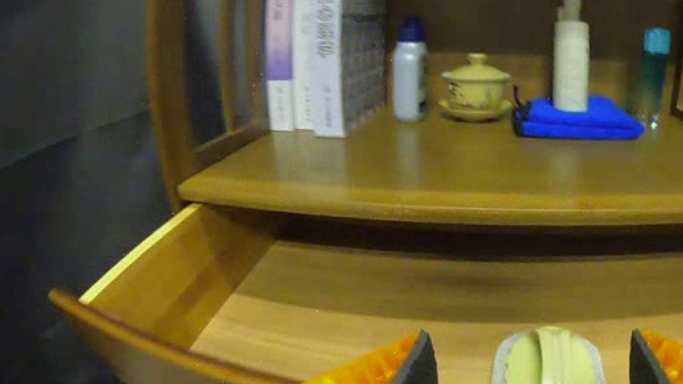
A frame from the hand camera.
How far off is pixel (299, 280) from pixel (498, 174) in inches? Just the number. 8.6
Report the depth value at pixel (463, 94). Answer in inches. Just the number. 18.1
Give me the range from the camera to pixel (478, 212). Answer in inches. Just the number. 10.7
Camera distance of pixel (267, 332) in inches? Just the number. 13.6
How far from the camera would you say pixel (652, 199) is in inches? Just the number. 9.6
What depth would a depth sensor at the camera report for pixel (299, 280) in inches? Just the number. 16.1
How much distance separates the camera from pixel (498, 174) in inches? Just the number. 12.8
